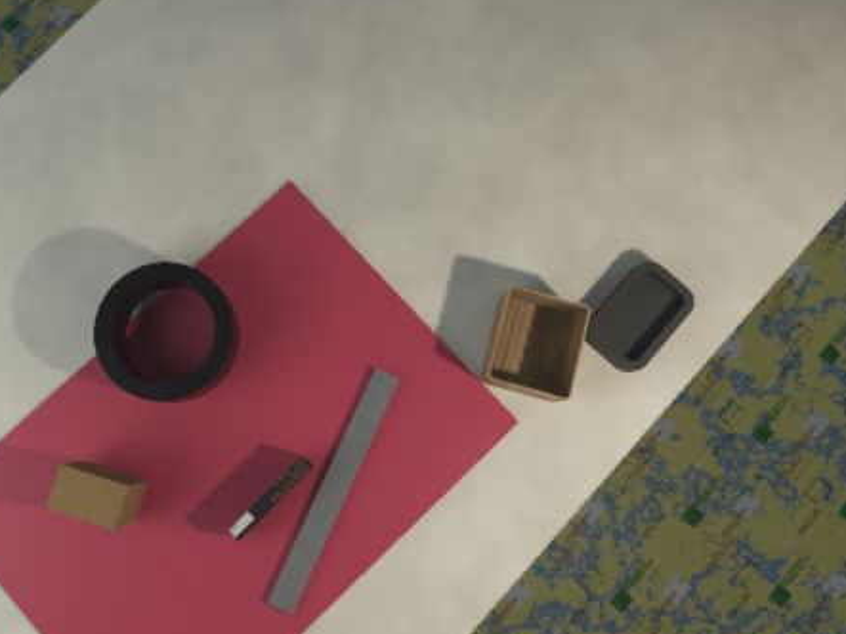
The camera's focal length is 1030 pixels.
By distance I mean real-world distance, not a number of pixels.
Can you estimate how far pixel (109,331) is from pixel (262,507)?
Approximately 6.7 inches.
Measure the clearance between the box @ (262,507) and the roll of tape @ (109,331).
Approximately 3.3 inches.
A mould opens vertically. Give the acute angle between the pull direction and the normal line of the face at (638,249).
Approximately 0 degrees.
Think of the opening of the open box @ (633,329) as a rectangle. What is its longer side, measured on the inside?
Approximately 2.6 inches.
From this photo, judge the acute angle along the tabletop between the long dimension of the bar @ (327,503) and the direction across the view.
Approximately 65 degrees.
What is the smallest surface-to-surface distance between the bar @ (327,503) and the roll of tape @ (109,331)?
Approximately 4.0 inches.
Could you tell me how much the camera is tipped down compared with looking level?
Approximately 83 degrees.
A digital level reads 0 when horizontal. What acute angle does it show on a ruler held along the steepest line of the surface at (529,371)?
Approximately 0 degrees.
